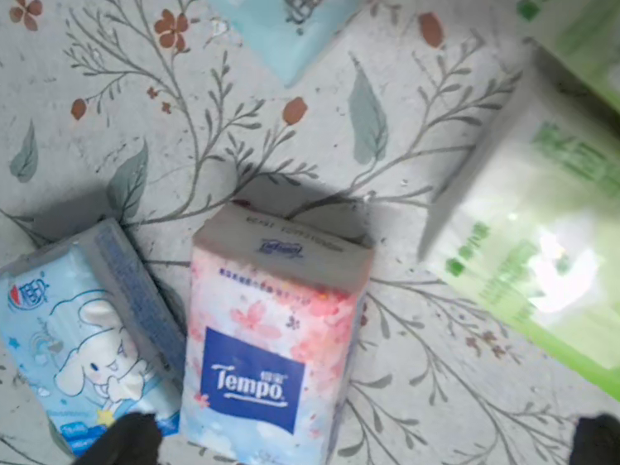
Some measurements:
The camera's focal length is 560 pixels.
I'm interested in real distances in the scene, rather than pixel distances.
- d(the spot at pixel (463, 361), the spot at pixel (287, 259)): 7.0 cm
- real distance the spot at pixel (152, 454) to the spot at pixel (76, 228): 14.4 cm
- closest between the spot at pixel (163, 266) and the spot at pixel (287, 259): the spot at pixel (287, 259)
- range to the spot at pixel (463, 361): 19.3 cm
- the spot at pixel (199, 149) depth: 19.7 cm
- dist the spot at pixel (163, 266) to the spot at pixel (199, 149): 5.0 cm
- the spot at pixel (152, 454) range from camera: 11.1 cm
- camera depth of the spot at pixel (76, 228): 23.4 cm
